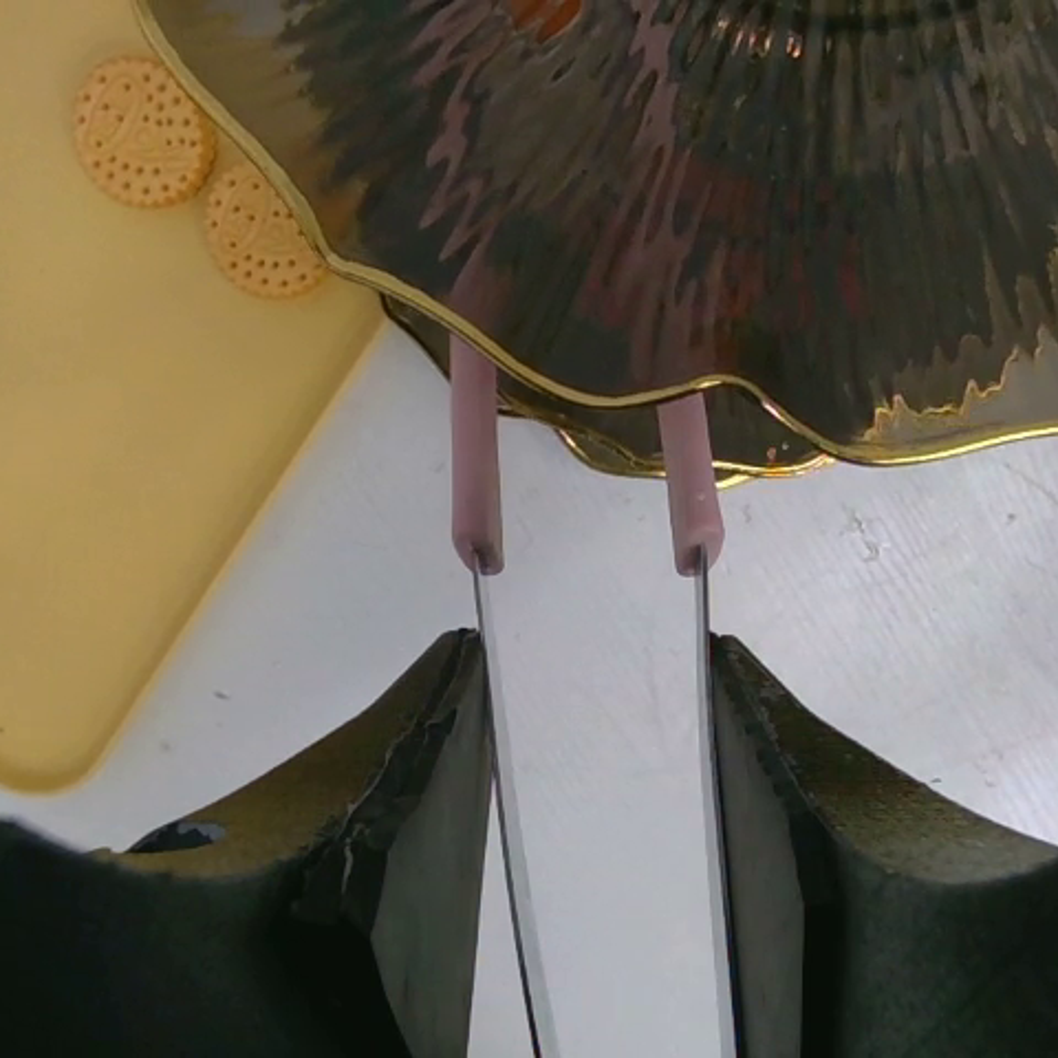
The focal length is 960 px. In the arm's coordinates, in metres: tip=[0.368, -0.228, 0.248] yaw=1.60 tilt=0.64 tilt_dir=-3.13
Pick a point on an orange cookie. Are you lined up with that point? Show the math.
Orange cookie: pixel (142, 126)
Spot straight below the gripper: (605, 461)
Offset right in the image ≈ -0.160 m
Offset up in the image ≈ 0.116 m
Image right, in the arm's axes = (cos(yaw), sin(yaw)) = (cos(1.60), sin(1.60)) = (-0.029, 1.000)
Image up, in the arm's axes = (-sin(yaw), cos(yaw)) = (-1.000, -0.029)
Move = offset right * image right + offset up * image up = -0.160 * (-0.029, 1.000) + 0.116 * (-1.000, -0.029) = (-0.111, -0.163) m
Goal = tip + move = (0.368, -0.228) + (-0.111, -0.163) = (0.257, -0.391) m
Distance to move = sqrt((-0.111)^2 + (-0.163)^2) = 0.197 m
Lined up (within 0.02 m)? 0.197 >= 0.02, so no
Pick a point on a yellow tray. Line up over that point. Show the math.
Yellow tray: pixel (45, 419)
Spot straight below the gripper: (605, 461)
Offset right in the image ≈ -0.215 m
Offset up in the image ≈ 0.013 m
Image right, in the arm's axes = (cos(yaw), sin(yaw)) = (cos(1.60), sin(1.60)) = (-0.029, 1.000)
Image up, in the arm's axes = (-sin(yaw), cos(yaw)) = (-1.000, -0.029)
Move = offset right * image right + offset up * image up = -0.215 * (-0.029, 1.000) + 0.013 * (-1.000, -0.029) = (-0.007, -0.215) m
Goal = tip + move = (0.368, -0.228) + (-0.007, -0.215) = (0.361, -0.443) m
Distance to move = sqrt((-0.007)^2 + (-0.215)^2) = 0.215 m
Lined up already (within 0.02 m)? 0.215 >= 0.02, so no
